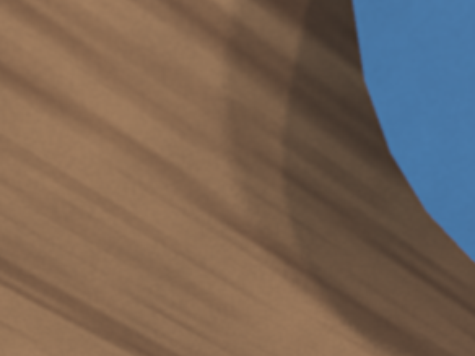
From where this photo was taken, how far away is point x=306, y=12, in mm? About 114 mm
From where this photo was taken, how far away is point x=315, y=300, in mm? About 142 mm
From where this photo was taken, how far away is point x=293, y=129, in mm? About 124 mm
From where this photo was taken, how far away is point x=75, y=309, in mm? About 147 mm
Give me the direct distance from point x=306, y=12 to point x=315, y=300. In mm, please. About 52 mm
